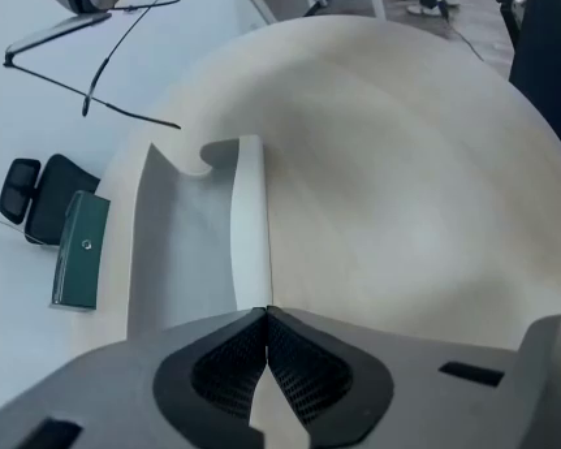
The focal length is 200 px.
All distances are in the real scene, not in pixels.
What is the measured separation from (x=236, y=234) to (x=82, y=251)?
1.238 feet

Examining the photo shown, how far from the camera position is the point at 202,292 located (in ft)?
0.488

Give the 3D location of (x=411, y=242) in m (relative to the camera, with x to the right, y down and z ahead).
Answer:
(0.070, 0.010, 0.097)

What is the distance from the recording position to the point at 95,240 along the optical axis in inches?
11.86

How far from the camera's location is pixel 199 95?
0.277 metres

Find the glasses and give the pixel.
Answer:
[103,64]

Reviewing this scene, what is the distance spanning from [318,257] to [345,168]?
6.1cm

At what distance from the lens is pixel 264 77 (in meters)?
0.203

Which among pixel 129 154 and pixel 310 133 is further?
pixel 129 154

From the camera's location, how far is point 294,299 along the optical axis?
11.7 cm

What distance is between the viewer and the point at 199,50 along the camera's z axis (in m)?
0.902

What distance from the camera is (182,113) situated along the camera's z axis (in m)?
0.287

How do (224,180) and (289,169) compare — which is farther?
(224,180)

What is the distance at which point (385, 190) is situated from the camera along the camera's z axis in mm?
110

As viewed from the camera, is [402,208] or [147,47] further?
[147,47]

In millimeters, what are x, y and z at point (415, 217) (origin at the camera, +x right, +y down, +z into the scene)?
(74, -3, 99)

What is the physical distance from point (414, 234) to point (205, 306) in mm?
152

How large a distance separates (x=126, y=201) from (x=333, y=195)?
36.4 cm
